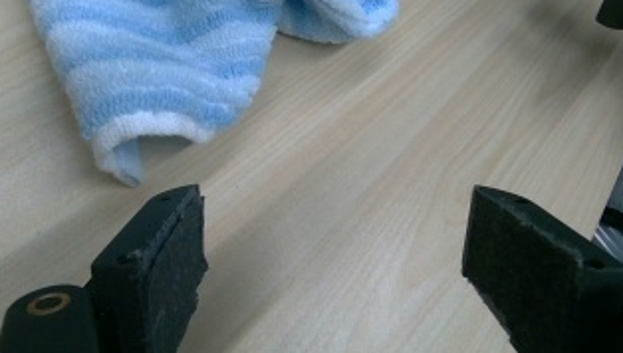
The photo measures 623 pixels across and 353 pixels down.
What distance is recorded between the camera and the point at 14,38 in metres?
0.138

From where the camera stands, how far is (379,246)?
17.0 centimetres

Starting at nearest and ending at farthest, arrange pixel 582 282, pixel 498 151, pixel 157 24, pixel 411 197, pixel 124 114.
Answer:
pixel 582 282
pixel 124 114
pixel 157 24
pixel 411 197
pixel 498 151

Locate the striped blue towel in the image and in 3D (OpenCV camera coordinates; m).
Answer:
[175, 40], at (-0.045, -0.045, 0.141)

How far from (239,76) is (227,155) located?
0.029 meters

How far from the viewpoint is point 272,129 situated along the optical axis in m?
0.168

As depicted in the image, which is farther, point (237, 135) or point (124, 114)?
point (237, 135)

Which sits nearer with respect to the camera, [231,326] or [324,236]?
[231,326]

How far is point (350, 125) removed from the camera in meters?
0.186

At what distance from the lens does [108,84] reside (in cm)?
12.3

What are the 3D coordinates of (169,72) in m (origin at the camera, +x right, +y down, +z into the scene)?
(-0.044, -0.032, 0.133)

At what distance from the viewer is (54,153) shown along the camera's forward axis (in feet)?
0.428

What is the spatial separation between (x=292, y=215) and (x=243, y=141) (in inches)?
1.30

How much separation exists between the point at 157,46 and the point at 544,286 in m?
0.125

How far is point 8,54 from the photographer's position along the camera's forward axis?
13.5 centimetres

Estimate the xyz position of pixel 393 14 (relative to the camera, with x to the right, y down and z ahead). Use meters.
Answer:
(0.034, -0.068, 0.184)

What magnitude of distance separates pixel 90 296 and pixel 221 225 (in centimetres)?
7.9

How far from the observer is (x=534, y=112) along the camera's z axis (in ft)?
0.817
